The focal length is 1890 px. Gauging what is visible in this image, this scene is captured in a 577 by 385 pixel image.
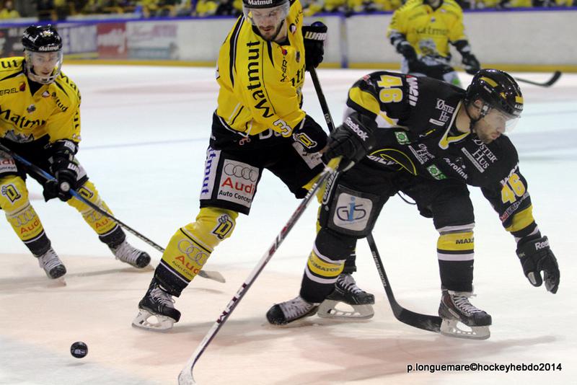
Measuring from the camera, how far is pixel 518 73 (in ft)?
89.1

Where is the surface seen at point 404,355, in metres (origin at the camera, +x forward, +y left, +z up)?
(6.38, -0.39, -0.55)

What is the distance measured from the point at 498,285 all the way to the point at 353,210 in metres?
1.45

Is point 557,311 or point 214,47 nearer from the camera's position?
point 557,311

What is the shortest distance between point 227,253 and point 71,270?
2.77ft

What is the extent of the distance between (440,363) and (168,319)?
50.3 inches

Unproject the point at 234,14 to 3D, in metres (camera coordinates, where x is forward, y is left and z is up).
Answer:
(34.69, 0.99, 3.27)

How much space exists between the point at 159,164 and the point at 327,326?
7.60 meters

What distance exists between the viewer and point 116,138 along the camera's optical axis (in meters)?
17.6

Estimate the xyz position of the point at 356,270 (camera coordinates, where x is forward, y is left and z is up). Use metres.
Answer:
(8.10, -0.29, -0.33)

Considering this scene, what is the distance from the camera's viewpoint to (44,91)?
8711 mm

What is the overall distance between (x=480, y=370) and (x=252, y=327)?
1.39 metres

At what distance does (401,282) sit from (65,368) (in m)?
2.33

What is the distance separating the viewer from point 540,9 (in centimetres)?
2719

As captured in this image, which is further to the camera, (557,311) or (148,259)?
(148,259)

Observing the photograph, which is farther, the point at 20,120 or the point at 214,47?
the point at 214,47

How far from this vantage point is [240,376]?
601cm

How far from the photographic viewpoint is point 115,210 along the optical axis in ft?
36.8

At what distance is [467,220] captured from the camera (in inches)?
262

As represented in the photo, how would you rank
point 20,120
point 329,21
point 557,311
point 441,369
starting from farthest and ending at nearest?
point 329,21, point 20,120, point 557,311, point 441,369

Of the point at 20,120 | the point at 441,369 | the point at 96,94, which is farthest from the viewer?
the point at 96,94

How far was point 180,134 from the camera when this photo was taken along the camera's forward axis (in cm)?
1792

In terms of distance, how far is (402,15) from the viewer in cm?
1741
